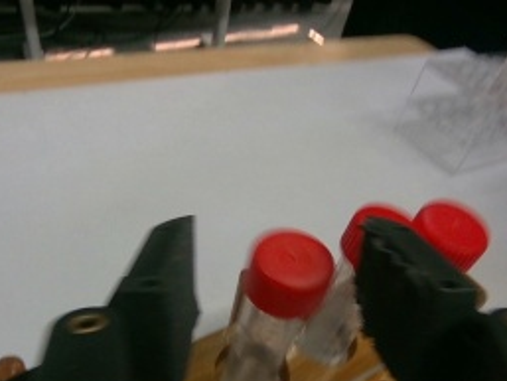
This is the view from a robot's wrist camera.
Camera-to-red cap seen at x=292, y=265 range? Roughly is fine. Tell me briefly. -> 4 inches, roughly.
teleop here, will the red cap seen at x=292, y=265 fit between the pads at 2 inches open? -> yes
